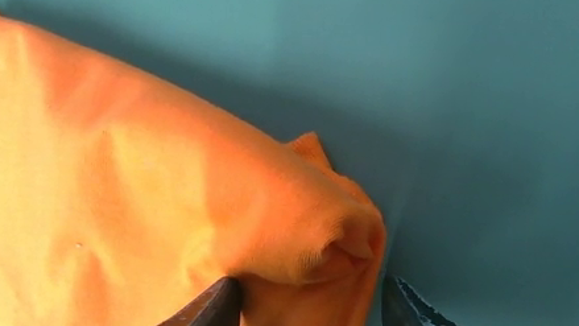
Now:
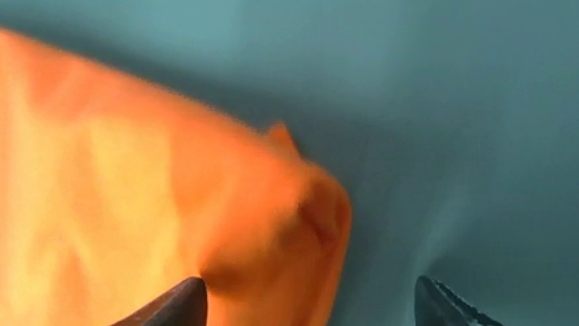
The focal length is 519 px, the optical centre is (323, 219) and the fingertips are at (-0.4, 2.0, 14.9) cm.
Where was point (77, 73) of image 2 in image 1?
[97, 73]
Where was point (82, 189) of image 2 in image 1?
[103, 195]
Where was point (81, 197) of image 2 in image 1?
[102, 203]
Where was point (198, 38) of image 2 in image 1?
[226, 37]
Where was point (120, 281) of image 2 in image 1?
[144, 289]
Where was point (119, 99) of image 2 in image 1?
[141, 104]
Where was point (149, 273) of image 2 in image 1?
[174, 283]
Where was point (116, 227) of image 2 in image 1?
[139, 236]
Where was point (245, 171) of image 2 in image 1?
[274, 190]
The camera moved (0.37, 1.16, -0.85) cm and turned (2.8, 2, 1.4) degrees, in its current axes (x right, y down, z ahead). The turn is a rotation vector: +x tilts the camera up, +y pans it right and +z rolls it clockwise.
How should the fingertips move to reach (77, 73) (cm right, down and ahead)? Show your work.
Same point in image 1: (97, 73)
Lens distortion: small
With the camera's turn undone = (97, 73) rotated by (-2.8, -2, -1.4) degrees = (75, 104)
Parallax in y = 104 - 73 = 31 px
Pixels from centre = 104 - 219 = -115 px
Depth = (focal length * move down - pixels from centre * move ahead) / parallax = (519 * 1.16 - (-115) * (-0.85)) / 31 = (602.04 - 97.75) / 31 = 504.29 / 31 = 16.3 cm
Right of the camera = (x - centre x) * depth / focal length = (77 - 323) * 16.3 / 519 = -7.7 cm
Down from the camera = (y - centre y) * depth / focal length = (73 - 219) * 16.3 / 519 = -4.6 cm
Offset = (right, down, depth) - fingertips = (-7.7, -4.6, 16.3) - (-0.4, 2.0, 14.9) = (-7.3, -6.6, 1.4) cm
Between the fingers? no
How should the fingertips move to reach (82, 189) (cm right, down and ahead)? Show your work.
Same point in image 1: (103, 195)
Lens distortion: small
With the camera's turn undone = (103, 195) rotated by (-2.8, -2, -1.4) degrees = (81, 226)
Parallax in y = 226 - 189 = 37 px
Pixels from centre = 226 - 219 = 7 px
Depth = (focal length * move down - pixels from centre * move ahead) / parallax = (519 * 1.16 - 7 * (-0.85)) / 37 = (602.04 - (-5.95)) / 37 = 607.99 / 37 = 16.4 cm
Right of the camera = (x - centre x) * depth / focal length = (82 - 323) * 16.4 / 519 = -7.6 cm
Down from the camera = (y - centre y) * depth / focal length = (189 - 219) * 16.4 / 519 = -0.9 cm
Offset = (right, down, depth) - fingertips = (-7.6, -0.9, 16.4) - (-0.4, 2.0, 14.9) = (-7.2, -2.9, 1.5) cm
Between the fingers? no
